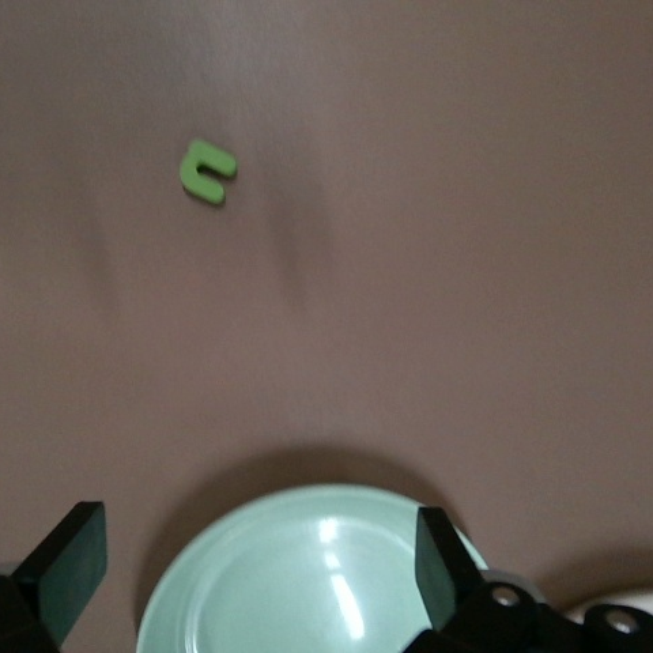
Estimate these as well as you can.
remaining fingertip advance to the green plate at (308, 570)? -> approximately 12.8 cm
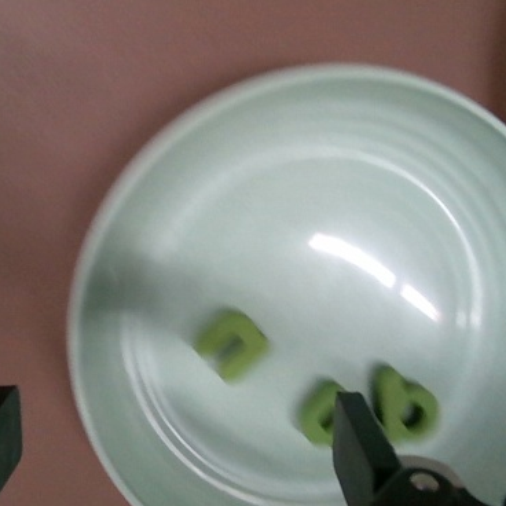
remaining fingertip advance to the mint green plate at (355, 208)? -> approximately 5.7 cm
